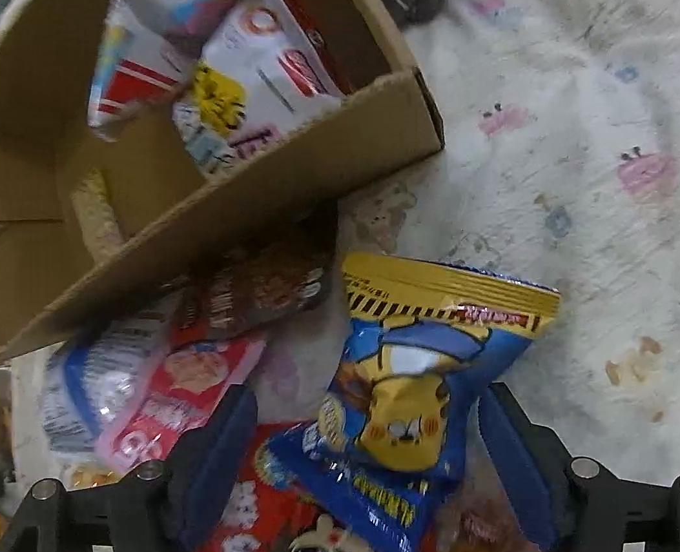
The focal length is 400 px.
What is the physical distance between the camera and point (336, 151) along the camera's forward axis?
11.4 centimetres

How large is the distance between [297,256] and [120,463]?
0.122m

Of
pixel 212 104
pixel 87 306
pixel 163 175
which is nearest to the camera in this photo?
pixel 212 104

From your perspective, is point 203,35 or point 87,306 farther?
point 87,306

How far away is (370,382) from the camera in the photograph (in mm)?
113

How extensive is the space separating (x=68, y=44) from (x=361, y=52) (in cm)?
20.0

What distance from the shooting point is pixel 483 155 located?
15.2 cm

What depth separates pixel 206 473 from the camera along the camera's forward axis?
74 millimetres

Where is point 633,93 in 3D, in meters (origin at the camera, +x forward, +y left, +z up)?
(0.117, -0.119, 0.077)

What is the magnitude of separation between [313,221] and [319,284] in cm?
3.7

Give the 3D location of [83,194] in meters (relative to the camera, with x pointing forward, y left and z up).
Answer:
(0.244, 0.189, 0.061)

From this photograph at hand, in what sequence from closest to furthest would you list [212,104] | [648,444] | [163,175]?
[648,444] < [212,104] < [163,175]

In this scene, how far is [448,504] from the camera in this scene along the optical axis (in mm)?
119

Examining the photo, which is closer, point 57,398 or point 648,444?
point 648,444

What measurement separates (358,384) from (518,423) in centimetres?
5.1

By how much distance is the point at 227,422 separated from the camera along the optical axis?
92 millimetres

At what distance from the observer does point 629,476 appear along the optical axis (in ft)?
0.309

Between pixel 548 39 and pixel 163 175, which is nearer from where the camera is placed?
pixel 548 39

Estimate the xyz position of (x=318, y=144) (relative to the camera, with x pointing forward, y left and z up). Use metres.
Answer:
(0.103, 0.006, 0.036)

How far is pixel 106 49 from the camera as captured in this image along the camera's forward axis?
0.115m

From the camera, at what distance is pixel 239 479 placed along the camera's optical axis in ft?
0.521

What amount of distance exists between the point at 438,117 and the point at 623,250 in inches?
3.15

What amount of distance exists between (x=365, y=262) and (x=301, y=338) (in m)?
0.052
